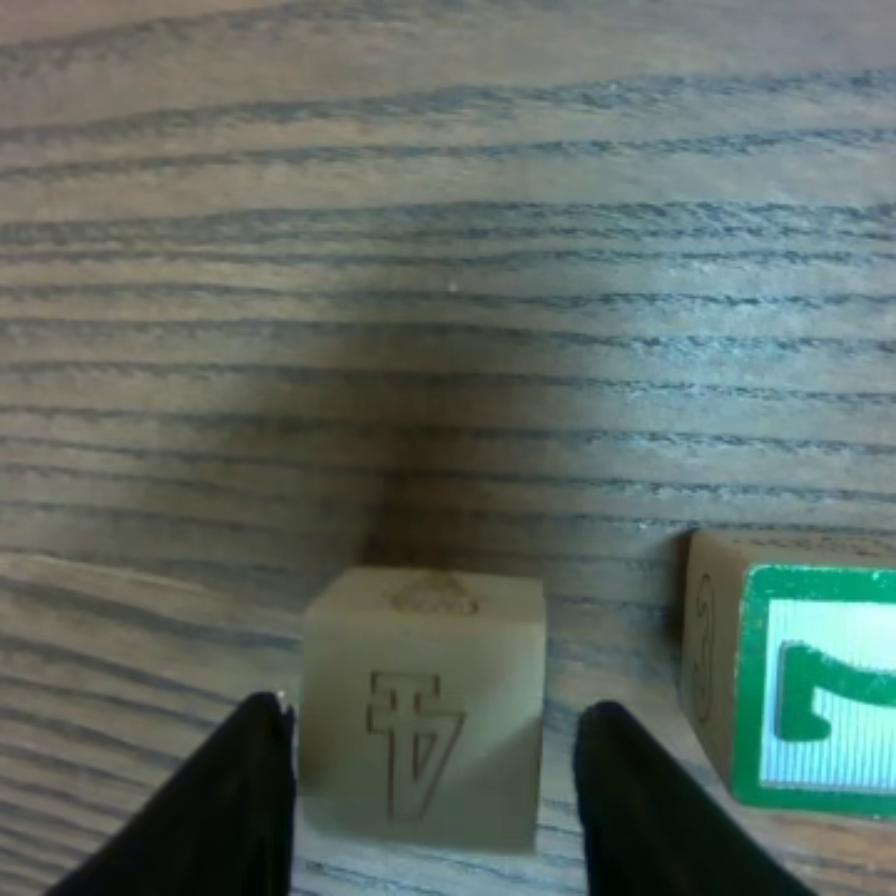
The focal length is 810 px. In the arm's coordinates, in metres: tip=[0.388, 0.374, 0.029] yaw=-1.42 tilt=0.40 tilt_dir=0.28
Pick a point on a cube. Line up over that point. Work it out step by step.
Cube: pixel (426, 635)
Spot straight below the gripper: (454, 741)
Gap right in the picture: about -0.003 m
Gap up in the picture: about 0.015 m
Picture right, in the arm's axes = (cos(yaw), sin(yaw)) = (cos(-1.42), sin(-1.42)) = (0.150, -0.989)
Picture up, in the arm's axes = (-sin(yaw), cos(yaw)) = (0.989, 0.150)
Move = gap right * picture right + gap up * picture up = -0.003 * (0.150, -0.989) + 0.015 * (0.989, 0.150) = (0.014, 0.005) m
Goal = tip + move = (0.388, 0.374) + (0.014, 0.005) = (0.402, 0.379) m
Length of the move = sqrt(0.014^2 + 0.005^2) = 0.015 m
Lined up already (within 0.02 m)? 0.015 < 0.02, so yes
